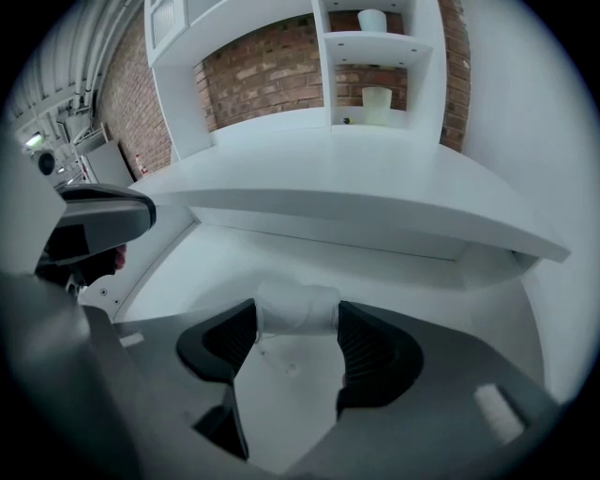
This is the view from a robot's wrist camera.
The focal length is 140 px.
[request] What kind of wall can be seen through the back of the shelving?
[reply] A brick wall
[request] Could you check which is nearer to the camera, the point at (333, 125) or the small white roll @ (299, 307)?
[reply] In the depth comparison of the point at (333, 125) and the small white roll @ (299, 307), the closer one is the small white roll @ (299, 307).
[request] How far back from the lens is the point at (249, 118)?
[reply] The point at (249, 118) sits 59.4 centimeters from the camera.
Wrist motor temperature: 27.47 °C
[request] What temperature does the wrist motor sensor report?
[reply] The wrist motor temperature is 27.47 °C.
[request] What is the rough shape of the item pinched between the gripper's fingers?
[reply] Roughly cylindrical
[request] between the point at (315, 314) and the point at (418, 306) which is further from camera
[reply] In terms of distance to the camera, between the point at (315, 314) and the point at (418, 306) the larger belongs to the point at (418, 306).
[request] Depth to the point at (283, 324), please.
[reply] In camera coordinates, the point at (283, 324) has a depth of 8.5 centimeters.
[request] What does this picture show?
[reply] A gripper with black fingers holds a white object over an open drawer of a white desk, with shelves and a brick wall behind.
